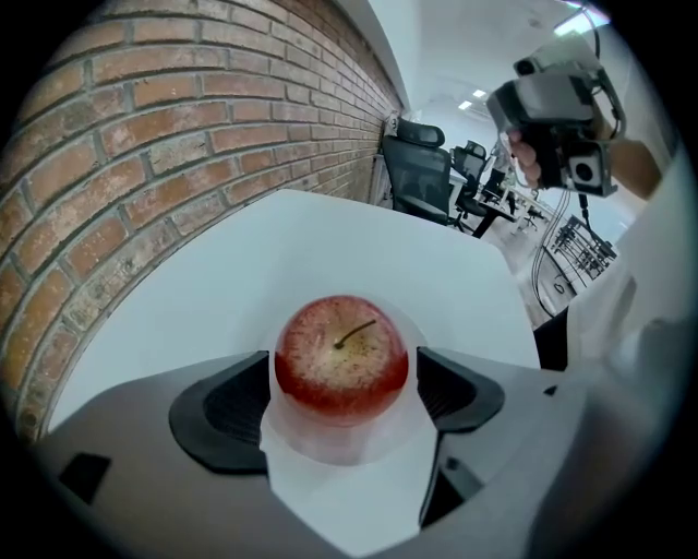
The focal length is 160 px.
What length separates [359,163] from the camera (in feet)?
3.09

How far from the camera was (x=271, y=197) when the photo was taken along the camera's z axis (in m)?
0.38

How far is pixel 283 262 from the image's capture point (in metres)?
0.22

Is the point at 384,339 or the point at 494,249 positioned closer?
the point at 384,339

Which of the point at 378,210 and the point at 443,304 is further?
the point at 378,210

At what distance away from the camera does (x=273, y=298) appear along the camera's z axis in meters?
0.18

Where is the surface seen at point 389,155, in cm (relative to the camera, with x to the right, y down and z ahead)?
(23.2, -64.3, 75.3)

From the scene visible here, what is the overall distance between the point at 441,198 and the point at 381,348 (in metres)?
1.14

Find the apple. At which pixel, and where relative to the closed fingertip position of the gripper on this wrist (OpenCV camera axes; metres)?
(340,359), offset (-0.010, -0.019, -0.048)

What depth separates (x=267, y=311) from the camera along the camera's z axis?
0.548 feet

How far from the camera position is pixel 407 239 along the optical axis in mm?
281

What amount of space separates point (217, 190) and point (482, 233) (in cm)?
117.1

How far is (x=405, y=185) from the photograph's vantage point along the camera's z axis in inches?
32.46

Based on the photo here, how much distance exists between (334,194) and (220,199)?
585 millimetres

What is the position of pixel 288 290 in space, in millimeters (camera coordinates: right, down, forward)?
(-69, 19, 188)

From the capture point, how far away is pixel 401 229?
30.4cm

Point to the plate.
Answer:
[339, 442]

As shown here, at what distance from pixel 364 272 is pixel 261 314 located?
0.448ft

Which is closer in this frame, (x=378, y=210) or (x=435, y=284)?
(x=435, y=284)
